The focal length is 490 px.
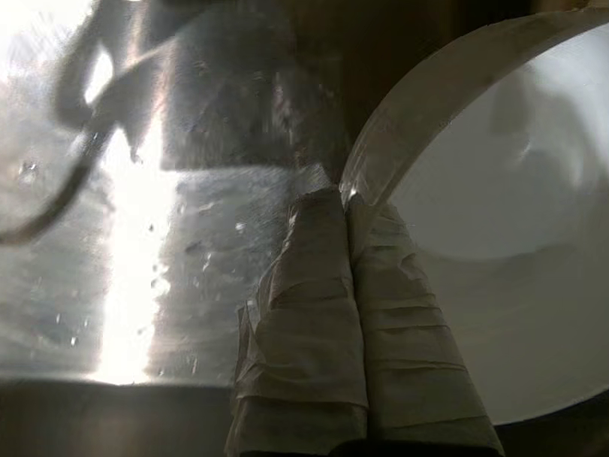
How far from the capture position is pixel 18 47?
5.65 inches

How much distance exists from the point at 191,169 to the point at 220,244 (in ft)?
0.112

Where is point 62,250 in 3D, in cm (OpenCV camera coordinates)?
(-9.0, 0.8, 18.1)

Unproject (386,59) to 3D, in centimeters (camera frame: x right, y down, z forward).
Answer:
(2.8, -5.9, 17.3)

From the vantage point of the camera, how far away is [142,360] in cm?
21.3

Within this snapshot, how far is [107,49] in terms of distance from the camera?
0.490 feet

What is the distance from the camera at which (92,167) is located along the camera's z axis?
167 millimetres

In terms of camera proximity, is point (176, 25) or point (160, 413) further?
point (160, 413)

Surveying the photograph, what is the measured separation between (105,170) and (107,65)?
36 millimetres

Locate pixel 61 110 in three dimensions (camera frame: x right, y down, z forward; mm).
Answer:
(-78, -38, 156)

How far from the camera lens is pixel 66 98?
6.09 inches

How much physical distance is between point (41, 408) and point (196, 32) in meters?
0.168

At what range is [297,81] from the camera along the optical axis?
0.166 meters

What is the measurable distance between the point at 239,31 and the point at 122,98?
1.71 inches

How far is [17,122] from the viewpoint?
0.510ft

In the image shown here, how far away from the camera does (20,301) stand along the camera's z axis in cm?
18.7

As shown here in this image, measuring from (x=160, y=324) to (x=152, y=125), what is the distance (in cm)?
8.7

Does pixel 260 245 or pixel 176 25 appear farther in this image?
pixel 260 245

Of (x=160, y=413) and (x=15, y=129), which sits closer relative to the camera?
(x=15, y=129)

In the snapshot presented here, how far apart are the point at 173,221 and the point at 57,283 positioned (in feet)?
0.170

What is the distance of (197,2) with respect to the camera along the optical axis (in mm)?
147
